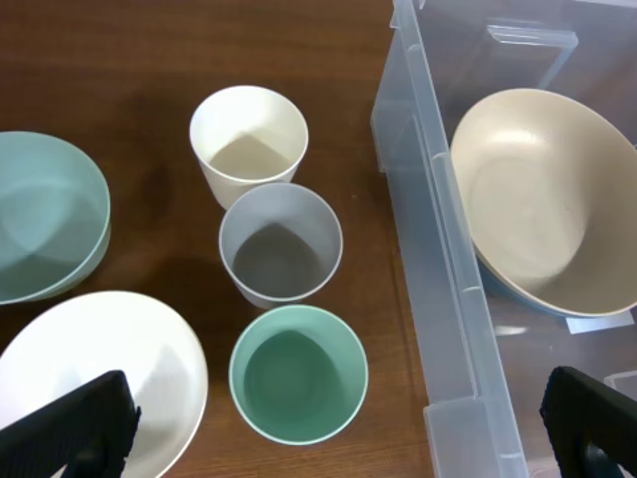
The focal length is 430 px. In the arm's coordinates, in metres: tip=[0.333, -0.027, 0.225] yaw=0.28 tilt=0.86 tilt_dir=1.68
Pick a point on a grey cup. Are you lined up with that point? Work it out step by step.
Grey cup: pixel (282, 246)
Going straight down, the gripper lands at: (278, 408)
Offset right in the image ~ -0.006 m
Offset up in the image ~ 0.121 m
Image right, in the arm's axes = (cos(yaw), sin(yaw)) = (cos(0.28), sin(0.28)) = (0.961, 0.276)
Image up, in the arm's axes = (-sin(yaw), cos(yaw)) = (-0.276, 0.961)
Move = offset right * image right + offset up * image up = -0.006 * (0.961, 0.276) + 0.121 * (-0.276, 0.961) = (-0.039, 0.115) m
Goal = tip + move = (0.333, -0.027) + (-0.039, 0.115) = (0.294, 0.088) m
Length of the move = sqrt((-0.039)**2 + 0.115**2) = 0.121 m
Lined up (within 0.02 m)? 0.121 >= 0.02, so no
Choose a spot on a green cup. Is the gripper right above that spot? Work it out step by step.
Green cup: pixel (299, 372)
Going straight down, the gripper lands at: (278, 408)
Offset right in the image ~ 0.014 m
Offset up in the image ~ 0.025 m
Image right, in the arm's axes = (cos(yaw), sin(yaw)) = (cos(0.28), sin(0.28)) = (0.961, 0.276)
Image up, in the arm's axes = (-sin(yaw), cos(yaw)) = (-0.276, 0.961)
Move = offset right * image right + offset up * image up = 0.014 * (0.961, 0.276) + 0.025 * (-0.276, 0.961) = (0.007, 0.028) m
Goal = tip + move = (0.333, -0.027) + (0.007, 0.028) = (0.340, 0.001) m
Length of the move = sqrt(0.007**2 + 0.028**2) = 0.029 m
Lined up (within 0.02 m)? 0.029 >= 0.02, so no
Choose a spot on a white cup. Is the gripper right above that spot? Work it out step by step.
White cup: pixel (250, 140)
Going straight down, the gripper lands at: (278, 408)
Offset right in the image ~ -0.038 m
Offset up in the image ~ 0.200 m
Image right, in the arm's axes = (cos(yaw), sin(yaw)) = (cos(0.28), sin(0.28)) = (0.961, 0.276)
Image up, in the arm's axes = (-sin(yaw), cos(yaw)) = (-0.276, 0.961)
Move = offset right * image right + offset up * image up = -0.038 * (0.961, 0.276) + 0.200 * (-0.276, 0.961) = (-0.092, 0.182) m
Goal = tip + move = (0.333, -0.027) + (-0.092, 0.182) = (0.241, 0.155) m
Length of the move = sqrt((-0.092)**2 + 0.182**2) = 0.204 m
Lined up (within 0.02 m)? 0.204 >= 0.02, so no
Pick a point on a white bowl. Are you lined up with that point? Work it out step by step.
White bowl: pixel (97, 332)
Going straight down, the gripper lands at: (278, 408)
Offset right in the image ~ -0.123 m
Offset up in the image ~ 0.045 m
Image right, in the arm's axes = (cos(yaw), sin(yaw)) = (cos(0.28), sin(0.28)) = (0.961, 0.276)
Image up, in the arm's axes = (-sin(yaw), cos(yaw)) = (-0.276, 0.961)
Move = offset right * image right + offset up * image up = -0.123 * (0.961, 0.276) + 0.045 * (-0.276, 0.961) = (-0.131, 0.009) m
Goal = tip + move = (0.333, -0.027) + (-0.131, 0.009) = (0.202, -0.018) m
Length of the move = sqrt((-0.131)**2 + 0.009**2) = 0.131 m
Lined up (within 0.02 m)? 0.131 >= 0.02, so no
